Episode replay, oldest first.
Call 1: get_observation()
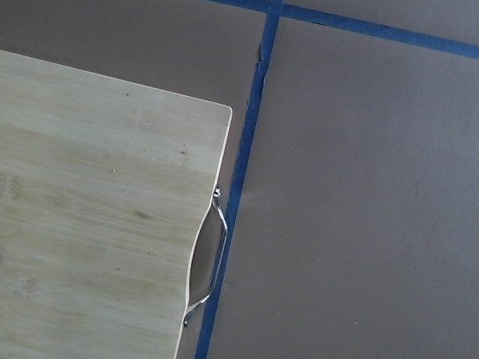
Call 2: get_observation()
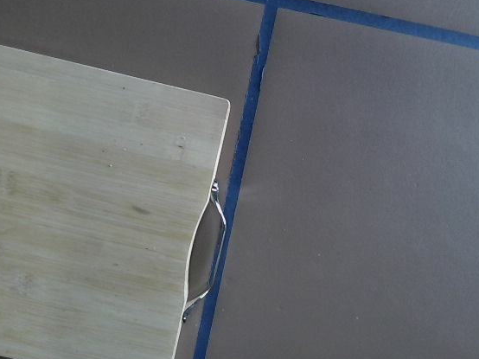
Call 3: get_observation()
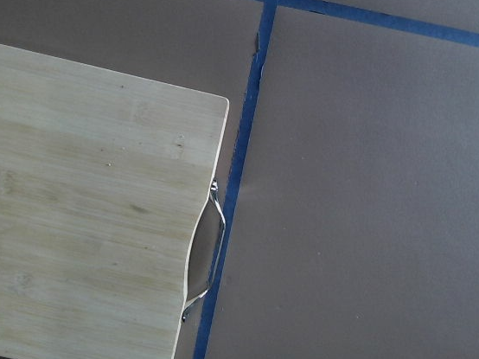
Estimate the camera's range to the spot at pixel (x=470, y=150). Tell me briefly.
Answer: 31.7 cm, roughly.
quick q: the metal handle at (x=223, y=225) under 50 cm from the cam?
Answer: Yes.
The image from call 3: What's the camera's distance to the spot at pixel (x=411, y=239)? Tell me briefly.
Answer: Estimated at 32.5 cm.
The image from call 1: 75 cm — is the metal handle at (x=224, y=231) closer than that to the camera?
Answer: Yes.
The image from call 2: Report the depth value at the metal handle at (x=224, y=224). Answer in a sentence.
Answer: I'd estimate 32.7 cm.
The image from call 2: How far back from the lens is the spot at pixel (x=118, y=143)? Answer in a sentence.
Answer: It's about 31.2 cm away.
